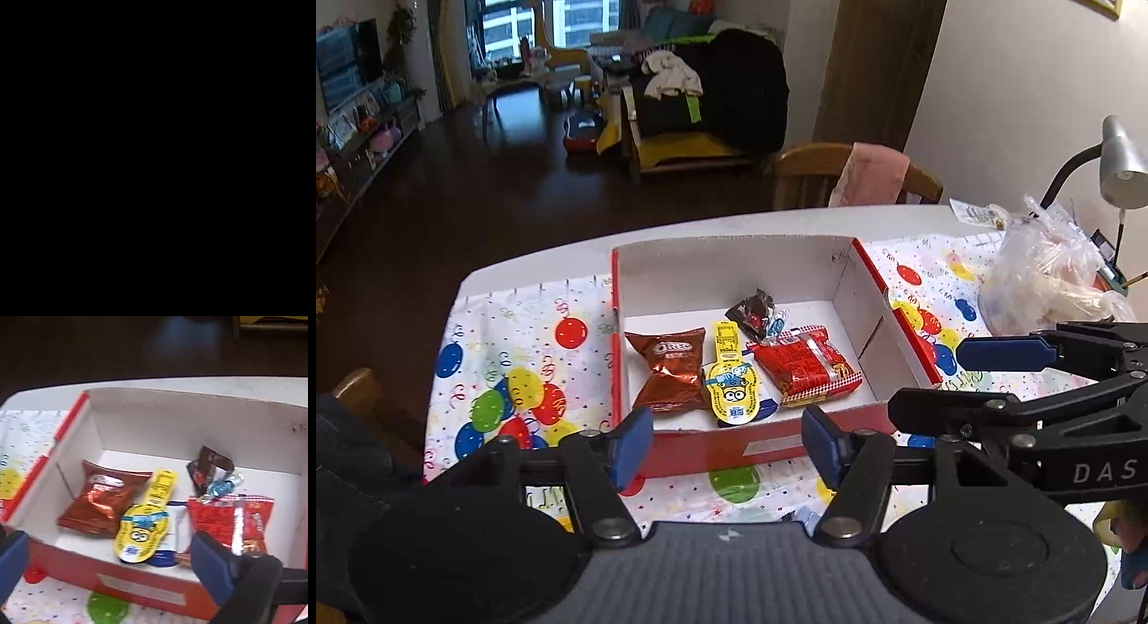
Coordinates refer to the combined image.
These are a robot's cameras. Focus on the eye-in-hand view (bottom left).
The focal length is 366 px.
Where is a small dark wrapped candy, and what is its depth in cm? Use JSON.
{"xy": [209, 465], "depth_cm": 41.5}
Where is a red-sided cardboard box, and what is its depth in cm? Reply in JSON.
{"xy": [148, 589], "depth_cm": 30.2}
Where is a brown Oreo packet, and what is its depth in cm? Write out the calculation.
Location: (102, 504)
Edges: (88, 534), (117, 470)
Apparent size = √((117 - 88)² + (534 - 470)²) = 70 px
Actual size ≈ 8.2 cm
Distance = focal length × actual size / apparent size = 366 × 8.2 / 70 = 42.9 cm
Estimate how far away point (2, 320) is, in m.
3.091
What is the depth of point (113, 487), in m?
0.415
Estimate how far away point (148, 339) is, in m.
2.221
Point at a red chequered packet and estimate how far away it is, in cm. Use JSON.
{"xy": [227, 523], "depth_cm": 36.4}
